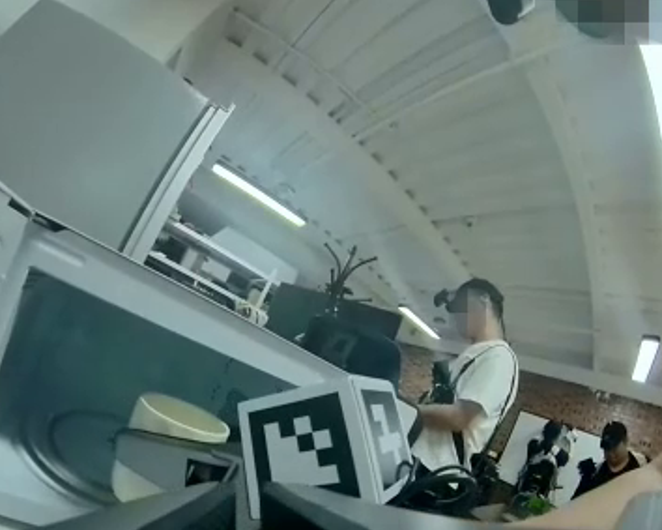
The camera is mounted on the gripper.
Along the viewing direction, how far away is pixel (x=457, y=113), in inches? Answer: roughly 78.8 in
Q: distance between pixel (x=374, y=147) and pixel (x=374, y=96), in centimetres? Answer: roughly 52.7 cm
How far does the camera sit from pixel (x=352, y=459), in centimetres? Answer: roughly 10.2 cm
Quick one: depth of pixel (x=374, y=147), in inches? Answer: roughly 102.6 in
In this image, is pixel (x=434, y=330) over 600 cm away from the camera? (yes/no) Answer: no
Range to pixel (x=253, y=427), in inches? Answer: roughly 4.6 in
